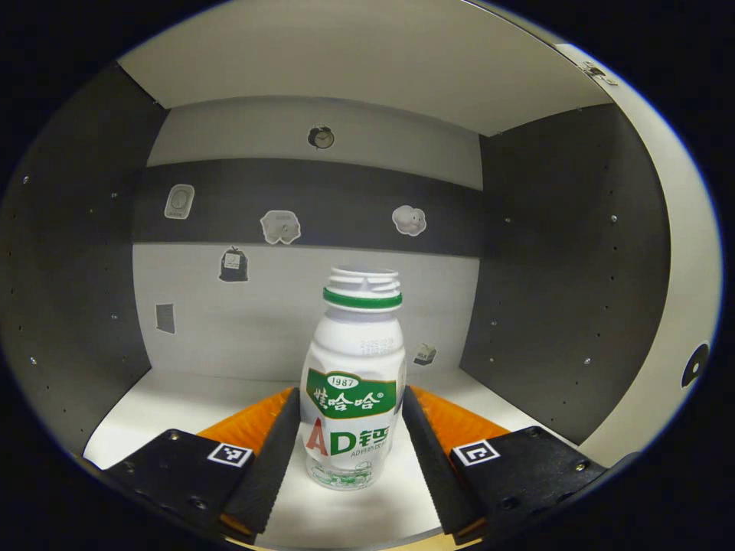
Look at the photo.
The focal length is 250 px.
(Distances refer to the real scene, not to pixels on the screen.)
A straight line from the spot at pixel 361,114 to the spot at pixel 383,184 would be 5 inches long.
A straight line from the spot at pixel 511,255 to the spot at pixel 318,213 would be 10 inches long.
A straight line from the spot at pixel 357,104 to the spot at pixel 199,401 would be 20 inches long.
